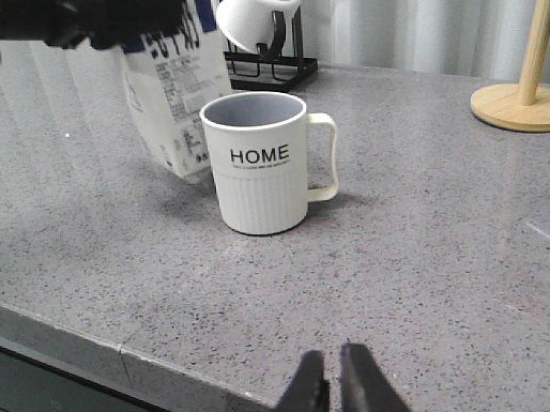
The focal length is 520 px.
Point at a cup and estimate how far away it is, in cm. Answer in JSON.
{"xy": [255, 128], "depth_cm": 35.2}
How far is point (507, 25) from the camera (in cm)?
70.0
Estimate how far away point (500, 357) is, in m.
0.302
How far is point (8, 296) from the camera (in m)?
0.367
